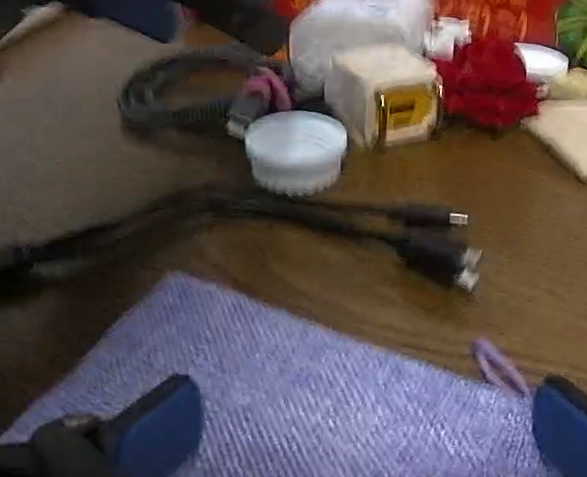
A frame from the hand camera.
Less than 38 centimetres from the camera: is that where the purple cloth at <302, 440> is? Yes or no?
yes
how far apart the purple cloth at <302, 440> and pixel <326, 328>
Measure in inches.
1.6 inches
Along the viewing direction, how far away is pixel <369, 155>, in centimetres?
27.3 centimetres
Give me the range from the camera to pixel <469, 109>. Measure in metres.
0.281 metres
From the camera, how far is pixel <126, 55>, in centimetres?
38.5 centimetres
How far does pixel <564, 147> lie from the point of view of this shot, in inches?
10.3 inches
